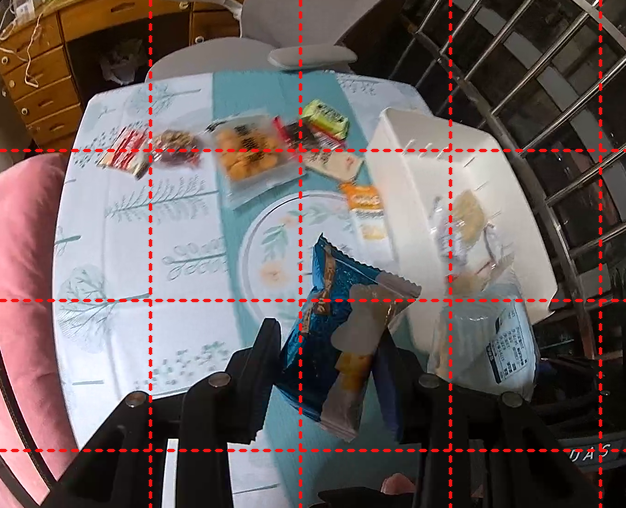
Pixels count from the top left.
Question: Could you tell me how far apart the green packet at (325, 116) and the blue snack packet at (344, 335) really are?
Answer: 0.374m.

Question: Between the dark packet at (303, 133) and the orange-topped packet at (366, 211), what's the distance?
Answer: 0.132m.

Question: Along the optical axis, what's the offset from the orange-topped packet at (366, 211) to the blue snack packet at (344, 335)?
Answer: -0.246m.

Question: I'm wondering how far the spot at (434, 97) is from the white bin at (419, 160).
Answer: 0.367m.

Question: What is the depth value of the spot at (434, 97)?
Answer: 0.640m.

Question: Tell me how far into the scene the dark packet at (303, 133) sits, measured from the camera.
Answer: 0.354m.

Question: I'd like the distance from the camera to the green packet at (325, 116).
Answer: 0.391m.

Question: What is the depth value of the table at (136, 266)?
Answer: 0.271m.

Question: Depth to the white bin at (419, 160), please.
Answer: 0.439m.

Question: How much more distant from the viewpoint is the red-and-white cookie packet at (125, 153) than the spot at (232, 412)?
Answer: 0.230m.

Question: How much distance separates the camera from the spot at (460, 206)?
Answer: 0.384m.

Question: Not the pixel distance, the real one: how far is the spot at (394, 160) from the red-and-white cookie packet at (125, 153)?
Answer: 0.344m.

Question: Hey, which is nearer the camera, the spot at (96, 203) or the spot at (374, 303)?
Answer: The spot at (374, 303).

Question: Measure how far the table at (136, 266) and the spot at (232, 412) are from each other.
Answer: 0.267m.

